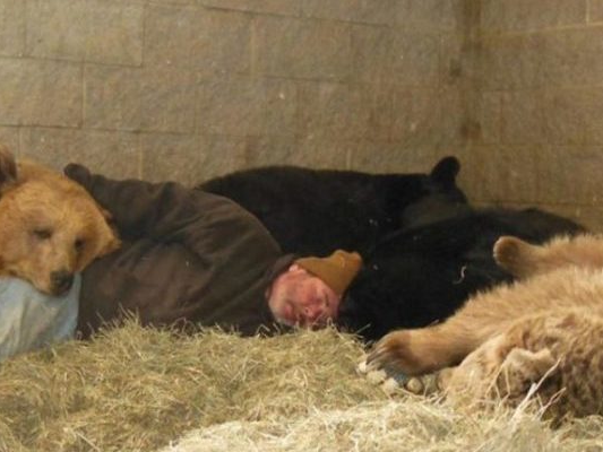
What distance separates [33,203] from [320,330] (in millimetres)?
1294

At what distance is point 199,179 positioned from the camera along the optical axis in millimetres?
6359

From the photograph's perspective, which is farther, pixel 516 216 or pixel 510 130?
pixel 510 130

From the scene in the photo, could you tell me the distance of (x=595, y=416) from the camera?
3.07 meters

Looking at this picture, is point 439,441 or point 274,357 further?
point 274,357

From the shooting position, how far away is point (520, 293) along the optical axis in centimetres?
369

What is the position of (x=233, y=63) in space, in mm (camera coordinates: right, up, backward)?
(-393, 941, -6469)

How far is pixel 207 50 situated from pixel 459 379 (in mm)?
3533

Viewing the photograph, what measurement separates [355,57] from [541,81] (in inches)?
46.5

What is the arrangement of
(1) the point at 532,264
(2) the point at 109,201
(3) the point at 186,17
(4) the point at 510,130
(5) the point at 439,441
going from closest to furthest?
(5) the point at 439,441
(1) the point at 532,264
(2) the point at 109,201
(3) the point at 186,17
(4) the point at 510,130

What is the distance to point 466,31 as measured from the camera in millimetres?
7631

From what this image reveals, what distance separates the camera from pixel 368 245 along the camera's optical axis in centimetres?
581

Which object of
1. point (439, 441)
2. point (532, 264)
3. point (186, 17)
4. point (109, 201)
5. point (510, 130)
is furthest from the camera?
point (510, 130)

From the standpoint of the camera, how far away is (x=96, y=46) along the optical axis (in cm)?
589

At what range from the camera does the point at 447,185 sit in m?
6.22

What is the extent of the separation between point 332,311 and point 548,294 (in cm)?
137

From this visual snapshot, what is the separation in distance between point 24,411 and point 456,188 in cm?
333

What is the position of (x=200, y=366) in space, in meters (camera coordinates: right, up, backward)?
(-0.37, -0.52, -4.08)

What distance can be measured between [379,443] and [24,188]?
8.02 feet

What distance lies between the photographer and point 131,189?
513cm

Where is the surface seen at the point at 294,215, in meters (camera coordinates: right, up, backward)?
(-0.04, 0.06, -5.77)

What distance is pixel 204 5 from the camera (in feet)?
20.7

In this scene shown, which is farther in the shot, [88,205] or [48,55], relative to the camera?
[48,55]
